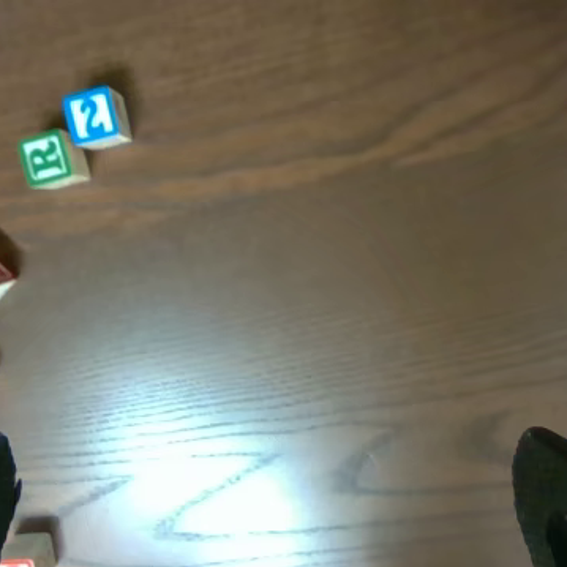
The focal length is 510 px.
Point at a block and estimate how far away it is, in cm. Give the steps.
Location: (93, 108)
Endpoints: (90, 90), (104, 147)
Size in pixels = sqrt((104 - 90)^2 + (147 - 90)^2) = 59 px
Physical size ≈ 3.4 cm
Distance from the camera = focal length * physical size / size in pixels = 510 * 3.4 / 59 = 29.4 cm
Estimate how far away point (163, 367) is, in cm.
36.2
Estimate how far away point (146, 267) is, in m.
0.352
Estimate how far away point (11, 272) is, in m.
0.357
